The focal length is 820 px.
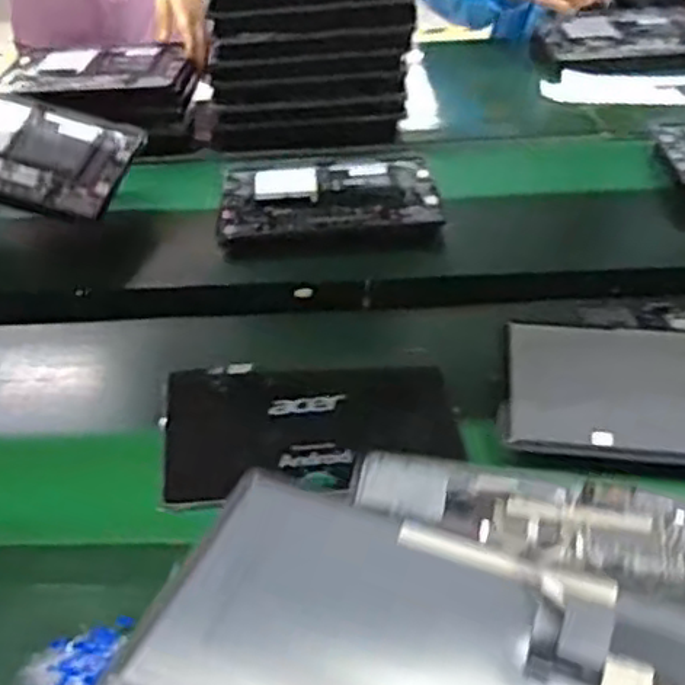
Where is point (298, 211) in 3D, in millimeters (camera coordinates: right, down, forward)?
(-54, -147, 983)

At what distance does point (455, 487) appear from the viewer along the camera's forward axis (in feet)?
1.561

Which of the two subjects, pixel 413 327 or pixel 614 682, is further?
pixel 413 327

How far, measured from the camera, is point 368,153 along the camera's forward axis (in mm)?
1099

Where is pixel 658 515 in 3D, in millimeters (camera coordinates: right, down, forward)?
(171, 96, 458)

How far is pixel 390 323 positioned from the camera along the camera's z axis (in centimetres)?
98.6

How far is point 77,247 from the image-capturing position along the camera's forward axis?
45.86 inches

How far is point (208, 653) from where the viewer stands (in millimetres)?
376

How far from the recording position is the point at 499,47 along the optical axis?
142.5 centimetres

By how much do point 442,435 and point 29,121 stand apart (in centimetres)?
64.5

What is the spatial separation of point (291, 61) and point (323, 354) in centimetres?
39.4

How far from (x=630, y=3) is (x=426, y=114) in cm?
35.8

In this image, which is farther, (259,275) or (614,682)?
(259,275)

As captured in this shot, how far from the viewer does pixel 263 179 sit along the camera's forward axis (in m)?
1.034

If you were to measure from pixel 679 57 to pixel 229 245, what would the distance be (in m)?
0.763

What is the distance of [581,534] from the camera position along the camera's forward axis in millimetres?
447

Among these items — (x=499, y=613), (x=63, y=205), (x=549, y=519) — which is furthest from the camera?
(x=63, y=205)

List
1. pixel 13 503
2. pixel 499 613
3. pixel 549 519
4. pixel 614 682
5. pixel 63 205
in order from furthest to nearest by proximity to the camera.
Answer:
1. pixel 63 205
2. pixel 13 503
3. pixel 549 519
4. pixel 499 613
5. pixel 614 682

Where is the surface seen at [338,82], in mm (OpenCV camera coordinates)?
(-11, -332, 1132)

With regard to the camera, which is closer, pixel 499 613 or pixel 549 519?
pixel 499 613

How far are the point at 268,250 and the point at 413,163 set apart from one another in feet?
0.807

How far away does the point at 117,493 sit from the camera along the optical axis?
0.815 meters

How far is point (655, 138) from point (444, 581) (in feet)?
2.685
